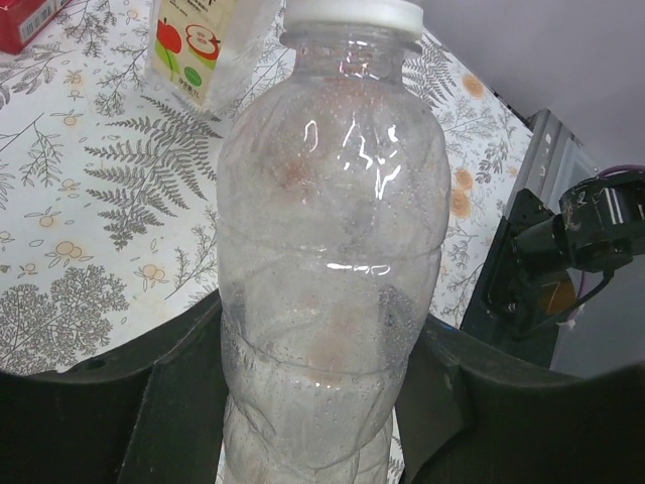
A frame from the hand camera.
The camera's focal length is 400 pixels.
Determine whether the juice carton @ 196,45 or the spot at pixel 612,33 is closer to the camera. The juice carton @ 196,45.
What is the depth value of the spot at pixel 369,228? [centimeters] 7.9 centimeters.
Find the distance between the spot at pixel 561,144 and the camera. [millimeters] 630 millimeters.
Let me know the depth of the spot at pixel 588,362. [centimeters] 48.5 centimeters.
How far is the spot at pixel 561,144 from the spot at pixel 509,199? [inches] 7.9 inches.
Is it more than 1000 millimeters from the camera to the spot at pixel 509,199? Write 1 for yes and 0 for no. 0
